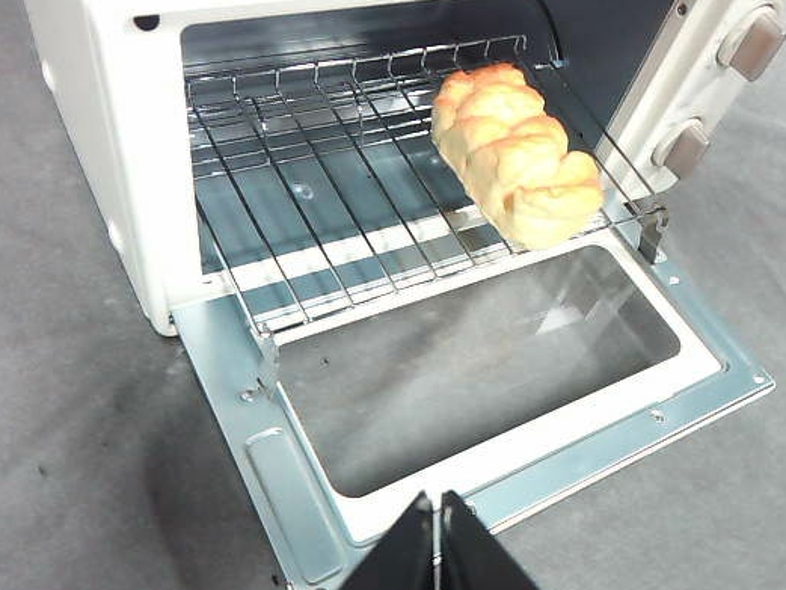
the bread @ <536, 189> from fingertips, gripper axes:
4.8 cm right, then 2.7 cm up, then 22.5 cm forward.
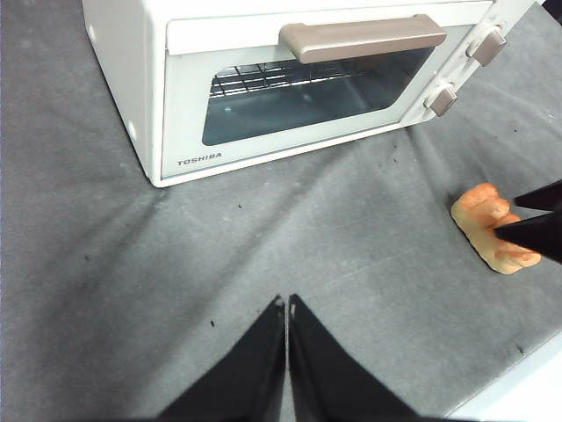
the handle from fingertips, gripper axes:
2.9 cm right, then 8.4 cm up, then 16.6 cm forward.
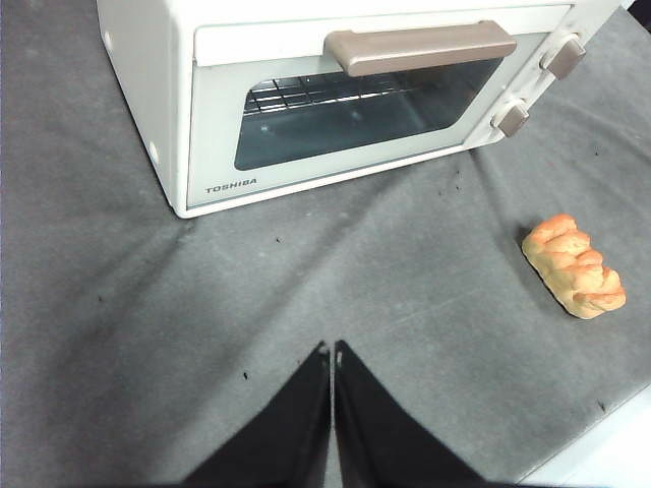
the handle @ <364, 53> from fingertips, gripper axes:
1.7 cm right, then 8.1 cm up, then 16.1 cm forward.
